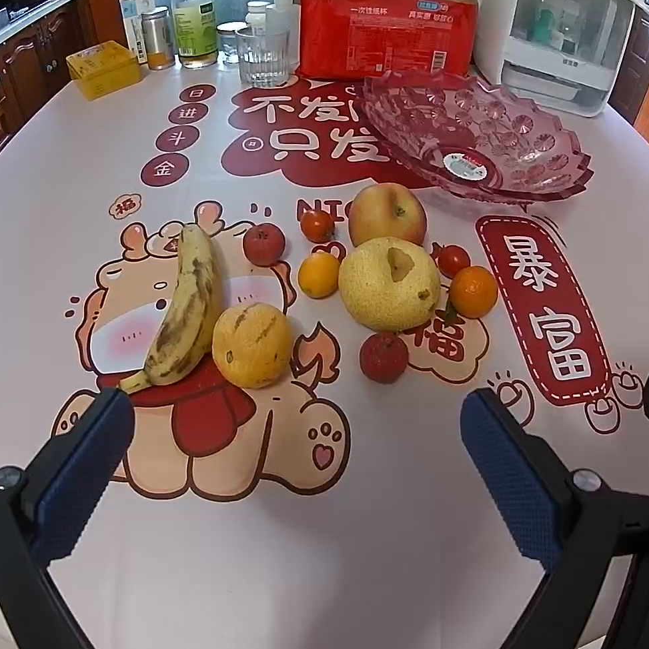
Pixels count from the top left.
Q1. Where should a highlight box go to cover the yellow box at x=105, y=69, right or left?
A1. left

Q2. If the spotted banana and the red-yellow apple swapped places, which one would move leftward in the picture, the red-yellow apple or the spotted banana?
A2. the red-yellow apple

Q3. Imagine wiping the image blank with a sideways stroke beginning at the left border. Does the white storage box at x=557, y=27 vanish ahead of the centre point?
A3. no

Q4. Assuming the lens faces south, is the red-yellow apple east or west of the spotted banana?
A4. west

